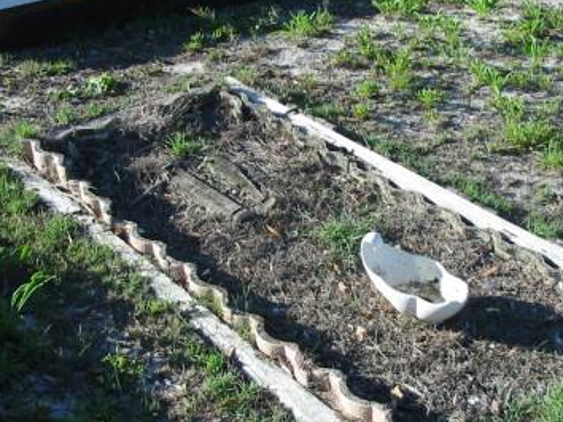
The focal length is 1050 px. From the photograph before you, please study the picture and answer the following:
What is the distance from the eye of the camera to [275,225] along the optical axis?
4832mm

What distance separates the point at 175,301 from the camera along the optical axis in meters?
4.33

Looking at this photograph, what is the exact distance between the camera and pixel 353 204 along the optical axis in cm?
498

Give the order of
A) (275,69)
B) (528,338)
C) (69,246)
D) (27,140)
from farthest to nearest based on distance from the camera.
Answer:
(275,69) > (27,140) > (69,246) > (528,338)

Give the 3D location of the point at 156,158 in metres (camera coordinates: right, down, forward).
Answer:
(-0.65, -0.27, 5.50)

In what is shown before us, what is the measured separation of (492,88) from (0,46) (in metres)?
3.35

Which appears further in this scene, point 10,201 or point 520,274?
point 10,201

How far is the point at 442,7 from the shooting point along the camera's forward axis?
306 inches

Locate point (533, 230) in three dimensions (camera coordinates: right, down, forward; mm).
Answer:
(1155, 87, 4759)

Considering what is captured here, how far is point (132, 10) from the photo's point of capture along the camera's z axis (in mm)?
7662

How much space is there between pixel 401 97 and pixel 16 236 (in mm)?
2503

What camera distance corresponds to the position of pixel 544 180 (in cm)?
524

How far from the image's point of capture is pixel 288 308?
4.28 meters

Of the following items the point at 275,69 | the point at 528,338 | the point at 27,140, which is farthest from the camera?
the point at 275,69

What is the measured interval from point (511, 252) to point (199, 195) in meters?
1.57

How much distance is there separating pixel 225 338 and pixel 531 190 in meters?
1.92

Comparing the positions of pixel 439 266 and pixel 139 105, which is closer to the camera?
pixel 439 266

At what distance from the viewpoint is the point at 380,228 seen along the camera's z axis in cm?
475

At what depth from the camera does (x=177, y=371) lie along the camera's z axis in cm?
398

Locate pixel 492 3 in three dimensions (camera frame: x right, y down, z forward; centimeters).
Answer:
(155, -152, 768)

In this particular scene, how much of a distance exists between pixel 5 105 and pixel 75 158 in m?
1.17

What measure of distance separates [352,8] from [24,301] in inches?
171

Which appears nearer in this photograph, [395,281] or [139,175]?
[395,281]
